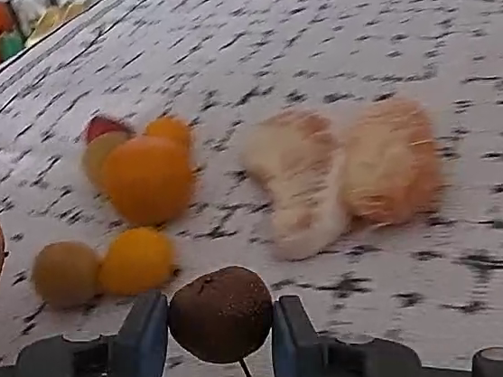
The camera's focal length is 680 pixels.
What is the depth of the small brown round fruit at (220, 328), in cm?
12.8
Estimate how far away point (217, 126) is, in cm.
33.5
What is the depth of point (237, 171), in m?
0.297
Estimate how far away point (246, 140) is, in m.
0.303
